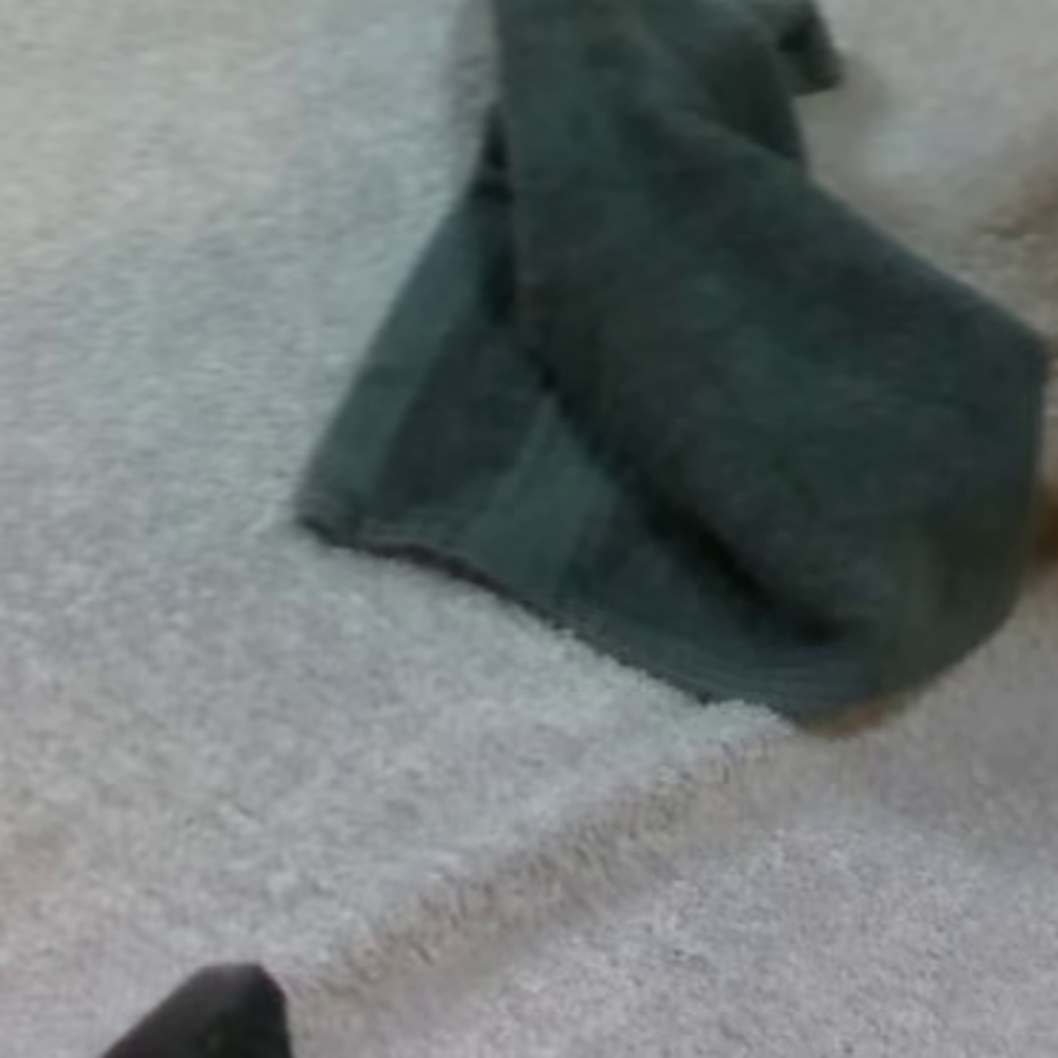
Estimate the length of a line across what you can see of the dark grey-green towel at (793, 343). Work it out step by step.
Physical size ≈ 15.6 cm
Endpoints: (446, 218), (1035, 431)
Size in the image = √((1035 - 446)² + (431 - 218)²) = 626 px
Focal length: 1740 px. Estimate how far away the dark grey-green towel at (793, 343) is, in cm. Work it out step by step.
Depth = focal length · physical size / size in the image = 1740 · 15.6 / 626 = 43.4 cm
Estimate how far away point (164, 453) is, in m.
0.384
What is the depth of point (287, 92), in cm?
45.2
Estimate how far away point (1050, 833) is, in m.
0.391
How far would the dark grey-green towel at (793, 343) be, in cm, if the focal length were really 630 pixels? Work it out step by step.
Depth = focal length · physical size / size in the image = 630 · 15.6 / 626 = 15.7 cm
